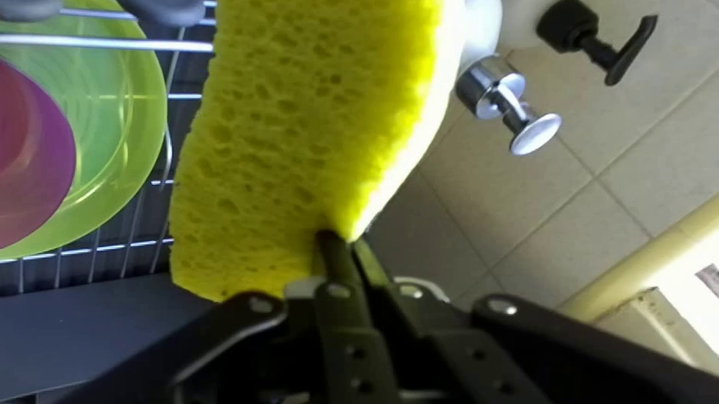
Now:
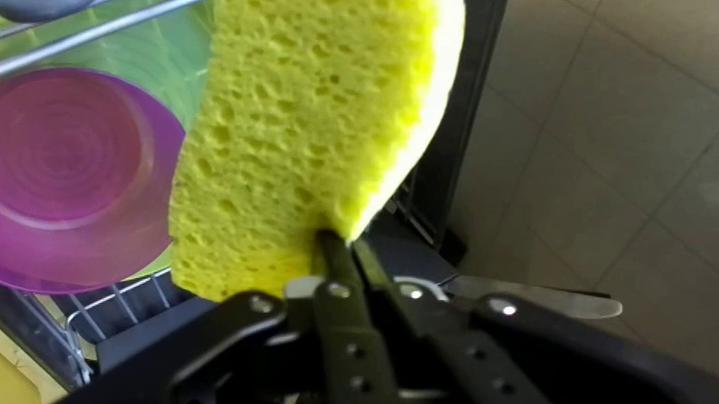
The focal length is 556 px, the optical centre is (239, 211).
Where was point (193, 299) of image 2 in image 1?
[16, 297]
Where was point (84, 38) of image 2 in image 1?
[20, 40]
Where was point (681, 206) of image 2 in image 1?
hidden
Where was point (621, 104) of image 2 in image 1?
[414, 238]
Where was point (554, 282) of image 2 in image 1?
hidden
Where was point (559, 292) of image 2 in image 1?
hidden
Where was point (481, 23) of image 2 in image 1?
hidden
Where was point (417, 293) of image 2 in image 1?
on the gripper
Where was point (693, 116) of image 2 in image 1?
[456, 263]
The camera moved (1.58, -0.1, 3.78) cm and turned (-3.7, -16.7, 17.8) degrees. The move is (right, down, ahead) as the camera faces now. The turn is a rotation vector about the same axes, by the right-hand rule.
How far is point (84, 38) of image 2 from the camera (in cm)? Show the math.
Same point in image 1: (20, 40)
Lens distortion: small
With the camera's turn undone = (20, 40) rotated by (3.7, 16.7, -17.8) degrees = (144, 63)
Shift in x = 144 - 84 = 60 px
Pixels from centre = 144 - 239 = -95 px
Depth = (focal length * move right - pixels from centre * move ahead) / shift = (556 * 1.58 - (-95) * 3.78) / 60 = (878.48 - (-359.1)) / 60 = 1237.58 / 60 = 20.6 cm
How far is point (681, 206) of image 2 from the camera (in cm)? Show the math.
Same point in image 1: hidden, so can't triangulate
Estimated depth ~ 38.2 cm
